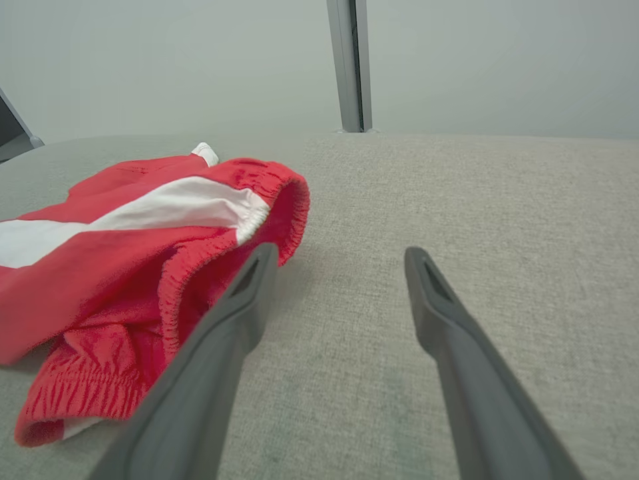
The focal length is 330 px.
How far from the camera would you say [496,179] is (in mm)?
255

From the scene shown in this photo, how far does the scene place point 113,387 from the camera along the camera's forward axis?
0.141 m

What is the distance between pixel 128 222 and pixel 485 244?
0.202 meters

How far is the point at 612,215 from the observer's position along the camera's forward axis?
0.664 feet

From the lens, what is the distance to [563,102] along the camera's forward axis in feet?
1.663

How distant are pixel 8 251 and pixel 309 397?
7.42 inches

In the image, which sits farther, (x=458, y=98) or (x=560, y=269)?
(x=458, y=98)

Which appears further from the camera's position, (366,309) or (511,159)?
(511,159)

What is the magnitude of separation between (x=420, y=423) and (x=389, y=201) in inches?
6.29

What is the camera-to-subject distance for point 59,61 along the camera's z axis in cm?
78.6

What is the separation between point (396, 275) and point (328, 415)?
8.6 cm

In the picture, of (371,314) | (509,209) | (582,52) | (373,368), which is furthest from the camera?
(582,52)

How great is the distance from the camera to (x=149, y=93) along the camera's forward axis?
2.533 feet

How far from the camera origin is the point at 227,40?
637 mm

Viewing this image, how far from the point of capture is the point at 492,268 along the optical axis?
184 millimetres

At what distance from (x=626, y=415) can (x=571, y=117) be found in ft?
1.875

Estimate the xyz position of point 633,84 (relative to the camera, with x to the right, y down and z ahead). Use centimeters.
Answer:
(48.9, -24.3, 45.5)

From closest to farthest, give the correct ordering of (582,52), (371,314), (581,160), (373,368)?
(373,368) → (371,314) → (581,160) → (582,52)

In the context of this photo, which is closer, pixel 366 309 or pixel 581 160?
pixel 366 309

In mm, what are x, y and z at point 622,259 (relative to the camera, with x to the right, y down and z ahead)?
(178, 11, 175)

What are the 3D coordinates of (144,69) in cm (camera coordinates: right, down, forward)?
(-38.1, -37.4, 73.2)

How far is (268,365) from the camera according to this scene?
6.51 inches

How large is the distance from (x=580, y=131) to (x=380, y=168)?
47.0 centimetres
